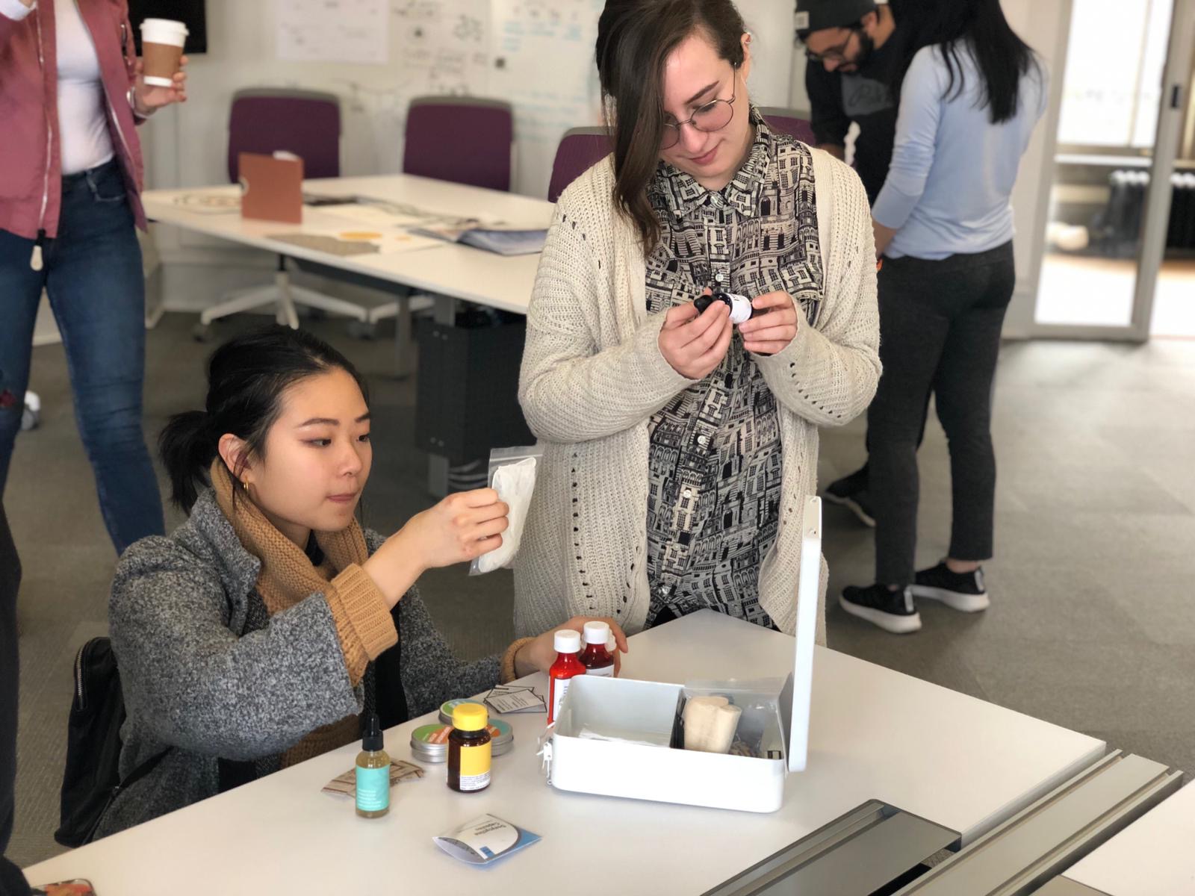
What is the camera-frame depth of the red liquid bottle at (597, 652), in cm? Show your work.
Opposite edges: (597, 620), (597, 676)
True size across the view ≈ 6.2 cm
Size in the image = 676 - 620 = 56 px
Focal length ≈ 1340 px
Distance = focal length × true size / size in the image = 1340 × 6.2 / 56 = 148.4 cm
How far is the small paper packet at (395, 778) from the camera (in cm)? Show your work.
Opposite edges: (323, 791), (419, 765)
True size across the view ≈ 9.9 cm
Size in the image = √((419 - 323)² + (791 - 765)²) = 99 px
Distance = focal length × true size / size in the image = 1340 × 9.9 / 99 = 134.0 cm
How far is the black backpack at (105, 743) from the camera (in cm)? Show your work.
Opposite edges: (107, 637), (84, 845)
True size across the view ≈ 24.5 cm
Size in the image = √((107 - 84)² + (845 - 637)²) = 209 px
Distance = focal length × true size / size in the image = 1340 × 24.5 / 209 = 157.1 cm
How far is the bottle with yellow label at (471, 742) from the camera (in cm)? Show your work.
Opposite edges: (469, 702), (469, 792)
True size across the view ≈ 8.9 cm
Size in the image = 792 - 702 = 90 px
Distance = focal length × true size / size in the image = 1340 × 8.9 / 90 = 132.5 cm
